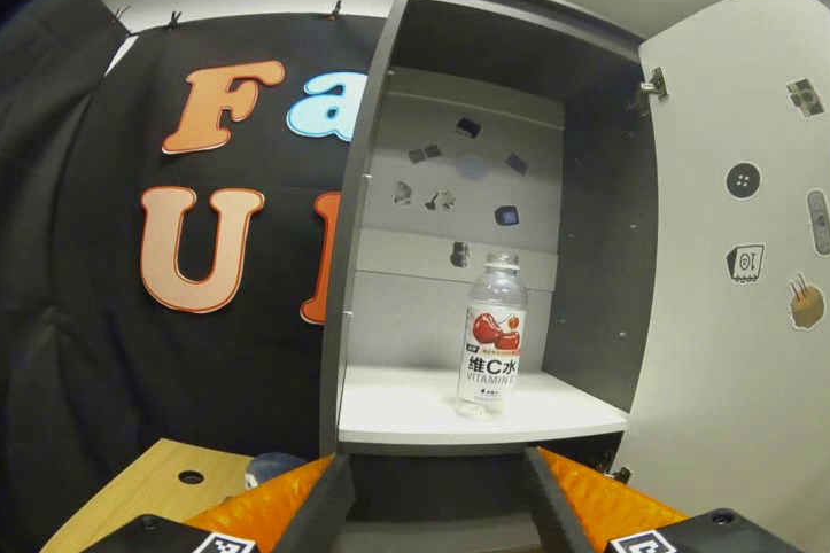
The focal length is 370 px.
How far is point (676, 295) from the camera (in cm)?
15.7
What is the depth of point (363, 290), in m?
0.259
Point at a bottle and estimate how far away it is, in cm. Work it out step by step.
Location: (496, 334)
Edges: (464, 331), (521, 339)
Apparent size = sqrt((521 - 464)^2 + (339 - 331)^2) = 58 px
Actual size ≈ 2.6 cm
Depth = focal length * actual size / apparent size = 370 * 2.6 / 58 = 16.6 cm
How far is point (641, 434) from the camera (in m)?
0.164
